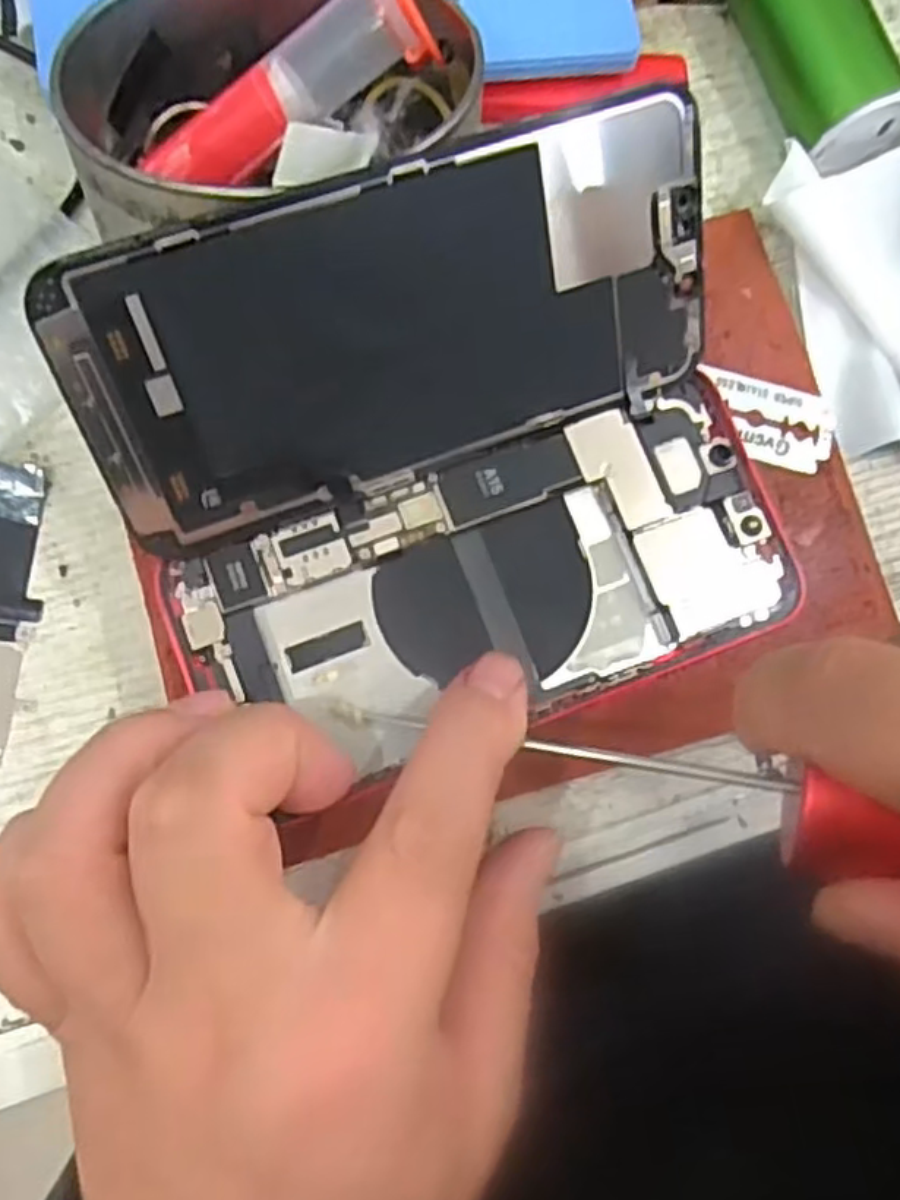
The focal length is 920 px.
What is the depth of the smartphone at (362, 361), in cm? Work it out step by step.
Edges: (25, 318), (700, 118)
Actual size across the view ≈ 16.0 cm
Size in pixels = √((700 − 25)² + (318 − 118)²) = 704 px
Depth = focal length × actual size ÷ size in pixels = 920 × 16.0 ÷ 704 = 20.9 cm
